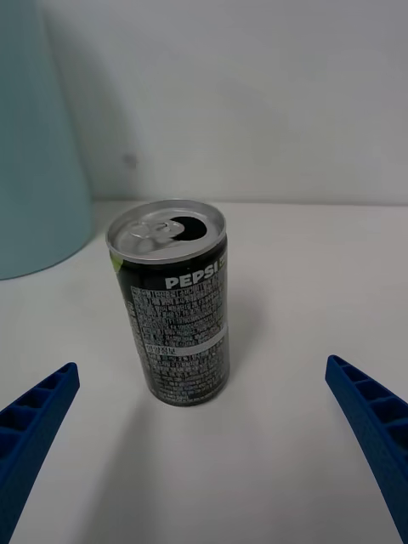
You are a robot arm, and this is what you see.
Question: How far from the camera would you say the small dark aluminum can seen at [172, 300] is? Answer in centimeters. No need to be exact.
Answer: Somewhere near 14 cm.

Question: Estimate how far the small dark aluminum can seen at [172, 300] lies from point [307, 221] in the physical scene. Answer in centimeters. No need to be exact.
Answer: Approximately 26 cm.

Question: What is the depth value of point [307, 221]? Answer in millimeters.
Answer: The depth is 353 mm.

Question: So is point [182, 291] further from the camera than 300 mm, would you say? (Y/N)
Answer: N

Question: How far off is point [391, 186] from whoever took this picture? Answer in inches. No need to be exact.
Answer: The camera is 14 in from point [391, 186].

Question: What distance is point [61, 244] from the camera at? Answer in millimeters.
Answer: Point [61, 244] sits about 318 mm away.

